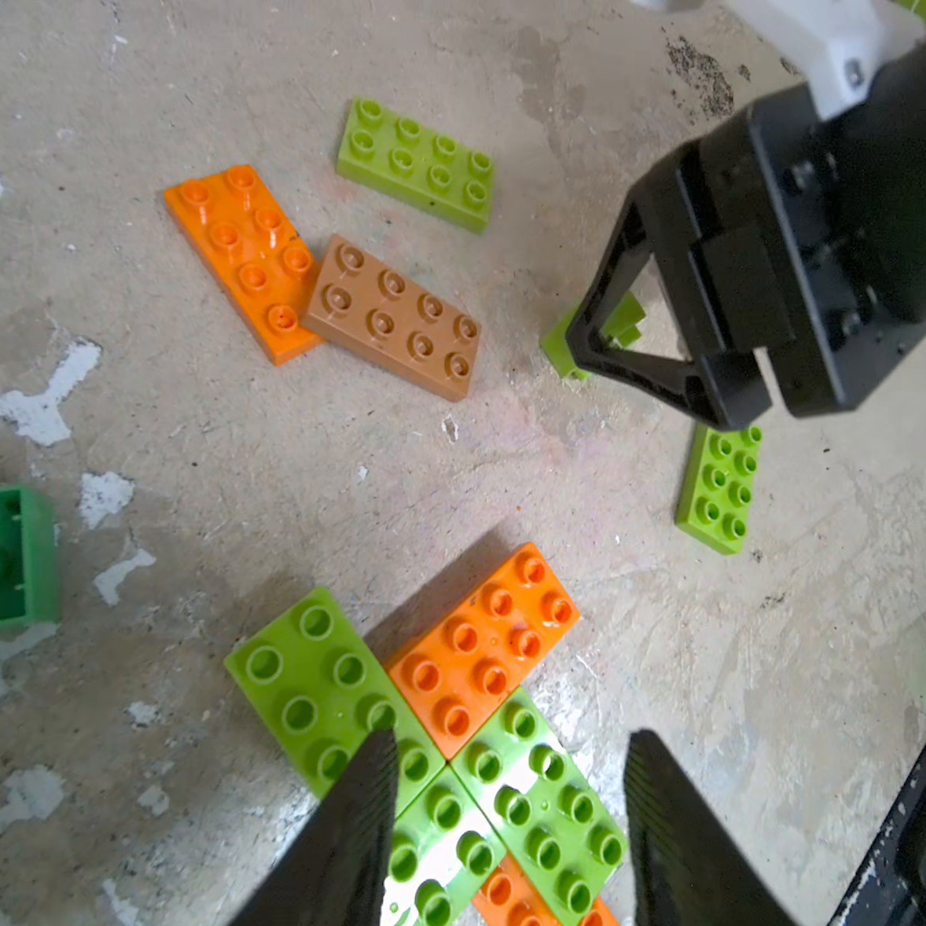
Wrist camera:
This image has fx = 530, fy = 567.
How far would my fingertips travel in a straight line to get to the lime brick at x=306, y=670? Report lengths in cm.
8.3 cm
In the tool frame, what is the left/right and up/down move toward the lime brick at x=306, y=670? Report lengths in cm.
6.0 cm to the left, 3.0 cm down
